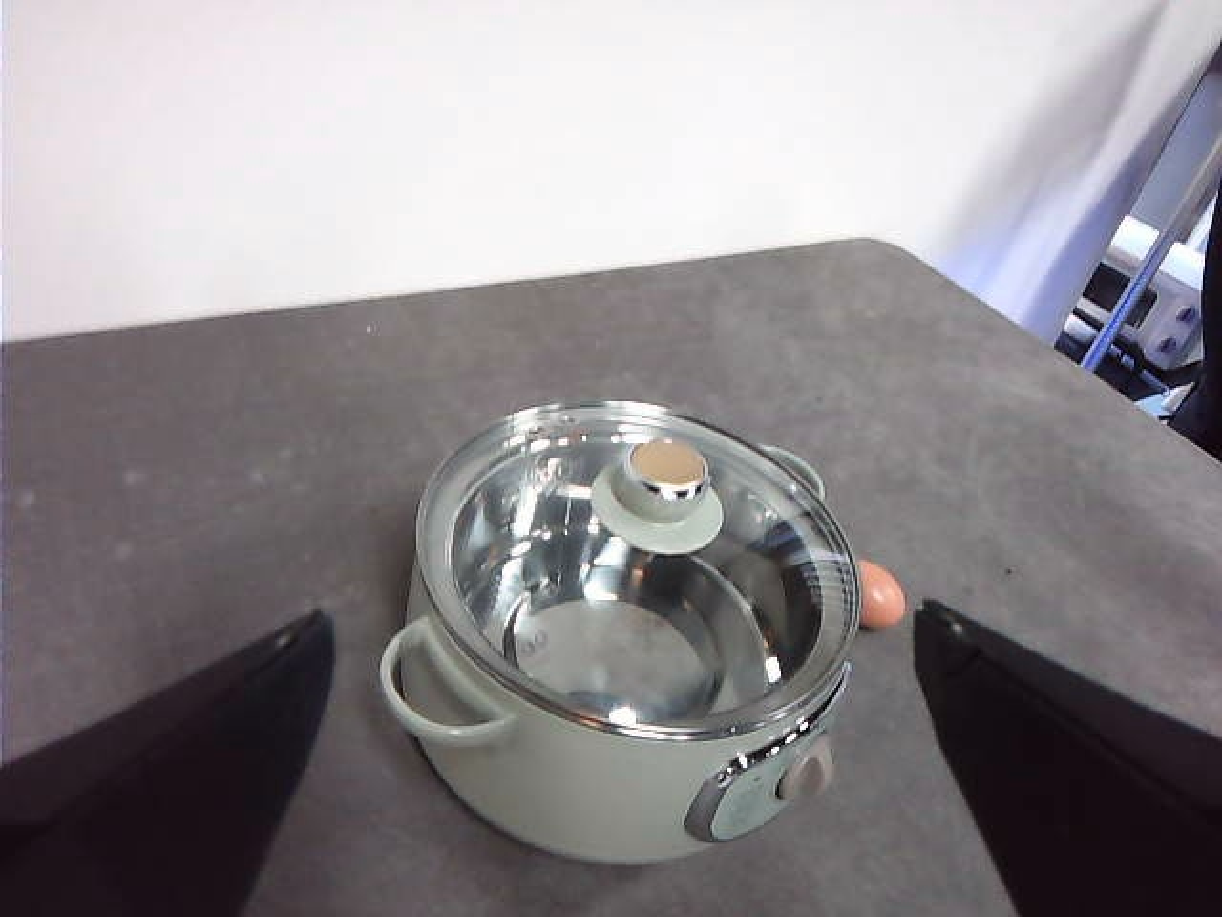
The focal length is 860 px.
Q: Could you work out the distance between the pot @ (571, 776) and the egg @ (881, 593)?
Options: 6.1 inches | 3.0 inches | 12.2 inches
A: 12.2 inches
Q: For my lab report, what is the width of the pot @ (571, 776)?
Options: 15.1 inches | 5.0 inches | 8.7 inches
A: 8.7 inches
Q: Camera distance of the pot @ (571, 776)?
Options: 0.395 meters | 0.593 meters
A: 0.395 meters
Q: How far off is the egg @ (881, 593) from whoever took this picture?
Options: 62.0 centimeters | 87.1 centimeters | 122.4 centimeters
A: 62.0 centimeters
